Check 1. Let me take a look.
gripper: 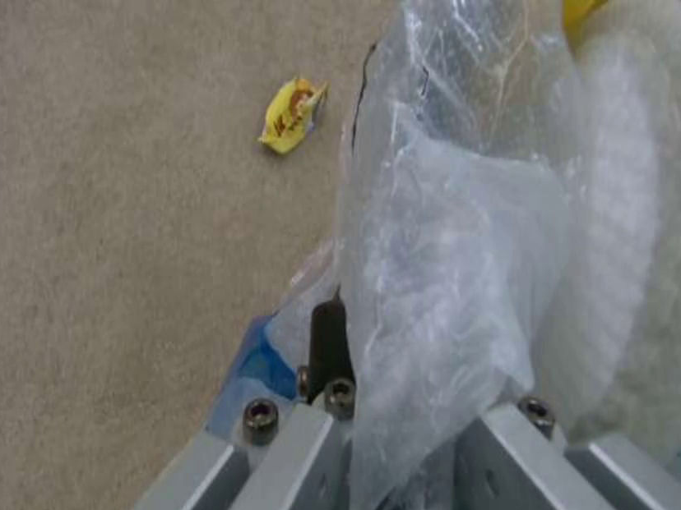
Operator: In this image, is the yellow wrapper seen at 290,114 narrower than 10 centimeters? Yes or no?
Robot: yes
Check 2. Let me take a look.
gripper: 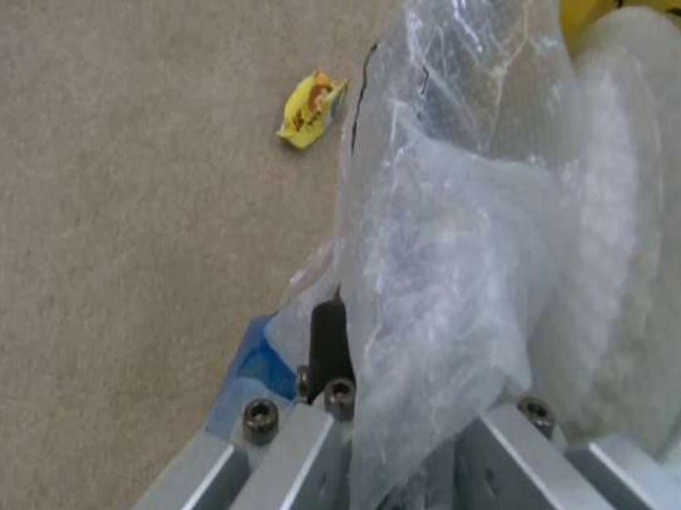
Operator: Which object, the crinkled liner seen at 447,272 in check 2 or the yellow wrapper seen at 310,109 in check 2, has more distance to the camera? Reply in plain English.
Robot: Of the crinkled liner seen at 447,272 in check 2 and the yellow wrapper seen at 310,109 in check 2, the more remote from the camera is the yellow wrapper.
